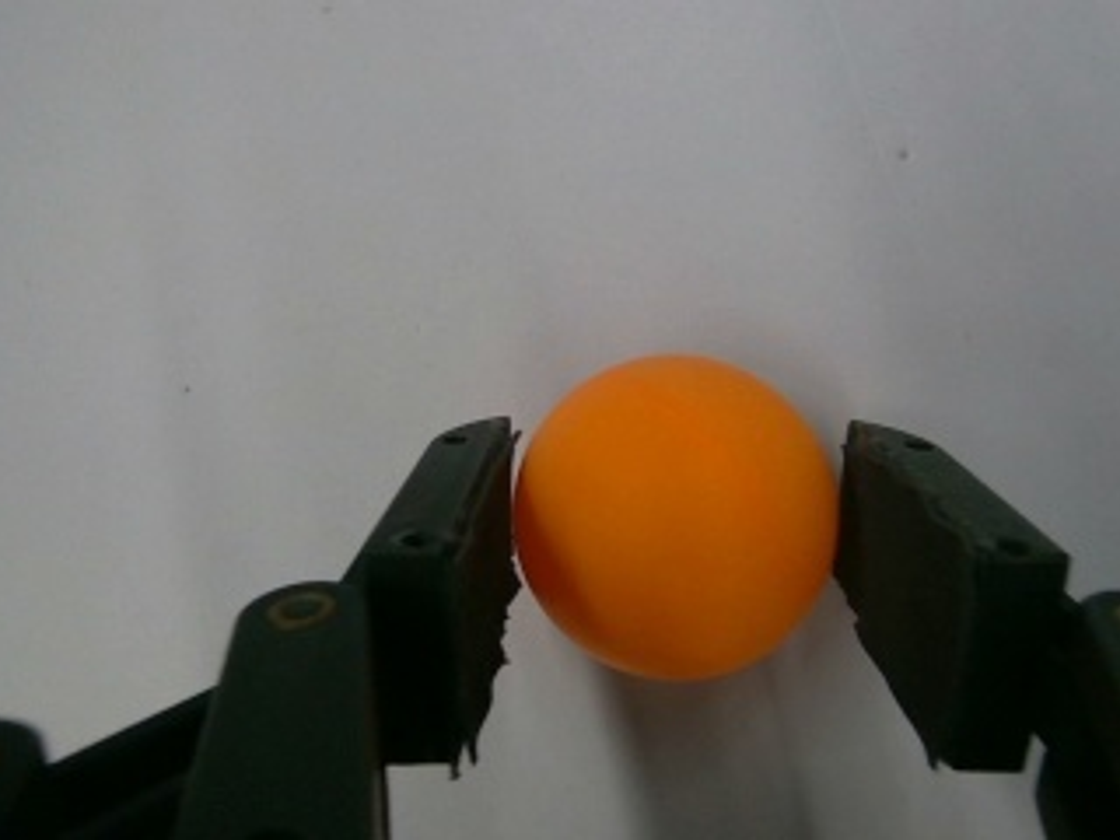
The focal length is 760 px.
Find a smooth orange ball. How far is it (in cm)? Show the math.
Position in the image: (642, 428)
Edges: (675, 358), (675, 677)
Size in the image = 677 - 358 = 319 px
Real size ≈ 3.5 cm
Depth = focal length · real size / size in the image = 760 · 3.5 / 319 = 8.3 cm
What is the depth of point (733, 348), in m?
0.116
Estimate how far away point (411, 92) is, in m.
0.130
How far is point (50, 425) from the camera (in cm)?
13.2
